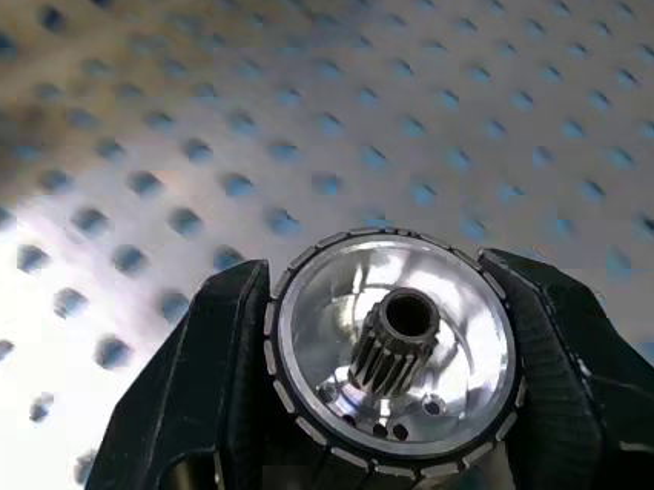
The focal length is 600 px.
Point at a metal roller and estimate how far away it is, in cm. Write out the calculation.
Position in the image: (392, 367)
Opposite edges: (349, 232), (438, 484)
Size in pixels = sqrt((438 - 349)^2 + (484 - 232)^2) = 267 px
True size ≈ 4.0 cm
Depth = focal length * true size / size in pixels = 600 * 4.0 / 267 = 9.0 cm
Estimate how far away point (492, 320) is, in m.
0.087
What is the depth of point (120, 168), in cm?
13.9
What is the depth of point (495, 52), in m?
0.170
